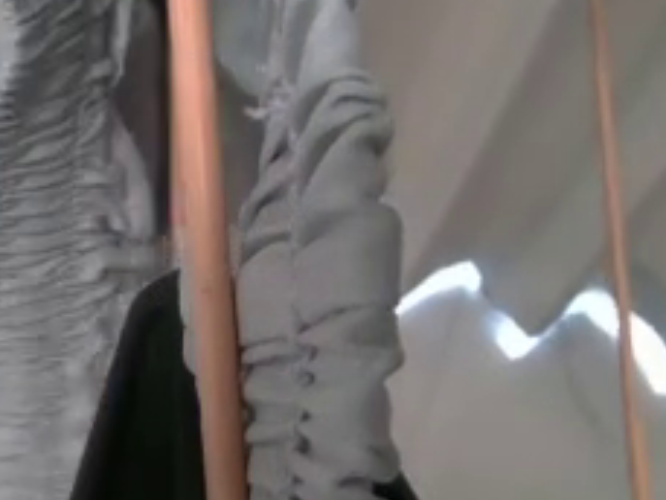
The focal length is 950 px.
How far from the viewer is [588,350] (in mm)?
1383

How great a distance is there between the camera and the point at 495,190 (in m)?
1.217

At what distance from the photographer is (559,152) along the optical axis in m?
1.165

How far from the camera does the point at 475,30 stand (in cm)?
106.9

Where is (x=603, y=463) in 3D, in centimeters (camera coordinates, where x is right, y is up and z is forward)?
(34.3, -28.0, 129.2)

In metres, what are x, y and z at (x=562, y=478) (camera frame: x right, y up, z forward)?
(0.288, -0.296, 1.269)

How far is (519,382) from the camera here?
4.376ft

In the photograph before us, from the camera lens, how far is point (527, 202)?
123.4cm

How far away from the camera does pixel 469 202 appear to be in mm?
1239

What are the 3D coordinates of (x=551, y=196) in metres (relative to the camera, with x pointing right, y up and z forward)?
(0.251, 0.061, 1.212)

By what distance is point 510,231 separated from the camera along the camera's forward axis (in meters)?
1.279

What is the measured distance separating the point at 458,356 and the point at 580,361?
17.0 centimetres

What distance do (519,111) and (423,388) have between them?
386mm

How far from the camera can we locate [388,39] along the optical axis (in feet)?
3.608
